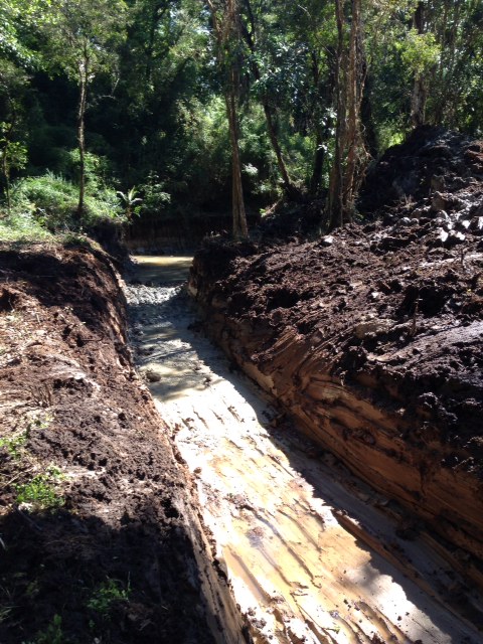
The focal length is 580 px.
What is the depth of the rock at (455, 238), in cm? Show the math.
Edges: (444, 242), (465, 236)
Actual size: about 30.4 cm
Size in pixels = sqrt((465 - 444)^2 + (242 - 236)^2) = 22 px
Distance from the camera = focal length * actual size / size in pixels = 580 * 30.4 / 22 = 801.5 cm
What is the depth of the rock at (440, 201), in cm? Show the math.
Edges: (438, 191), (438, 211)
Actual size: about 33.8 cm
Size in pixels = 211 - 191 = 20 px
Distance from the camera = focal length * actual size / size in pixels = 580 * 33.8 / 20 = 980.2 cm
